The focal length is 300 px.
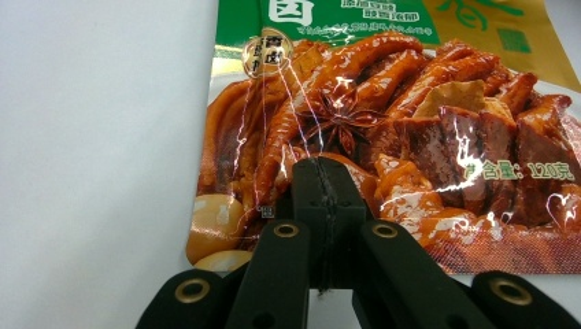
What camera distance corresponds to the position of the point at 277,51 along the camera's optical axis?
13.2cm

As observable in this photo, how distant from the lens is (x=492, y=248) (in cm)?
9.9

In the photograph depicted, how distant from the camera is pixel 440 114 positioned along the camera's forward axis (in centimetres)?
11.7

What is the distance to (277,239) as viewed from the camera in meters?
0.07

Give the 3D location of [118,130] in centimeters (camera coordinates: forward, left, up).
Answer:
(12.8, 7.4, 1.4)

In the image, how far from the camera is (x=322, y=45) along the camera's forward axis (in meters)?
0.13

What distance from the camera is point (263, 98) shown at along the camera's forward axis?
0.405 feet

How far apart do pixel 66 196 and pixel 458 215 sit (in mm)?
147

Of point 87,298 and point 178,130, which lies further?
point 178,130

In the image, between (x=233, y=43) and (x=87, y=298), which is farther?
(x=233, y=43)

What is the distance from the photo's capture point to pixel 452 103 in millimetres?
119

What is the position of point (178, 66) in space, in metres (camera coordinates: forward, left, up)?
(0.142, 0.053, 0.047)

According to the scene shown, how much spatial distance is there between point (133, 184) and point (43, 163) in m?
0.04

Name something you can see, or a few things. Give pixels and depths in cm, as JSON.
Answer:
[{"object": "pouch", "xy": [413, 89], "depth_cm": 12.1}]

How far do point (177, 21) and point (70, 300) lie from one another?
0.14 meters

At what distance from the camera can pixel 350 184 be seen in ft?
0.27

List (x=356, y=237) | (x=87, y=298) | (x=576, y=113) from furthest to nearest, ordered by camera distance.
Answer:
(x=576, y=113) > (x=87, y=298) > (x=356, y=237)

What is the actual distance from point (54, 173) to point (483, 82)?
0.18 meters
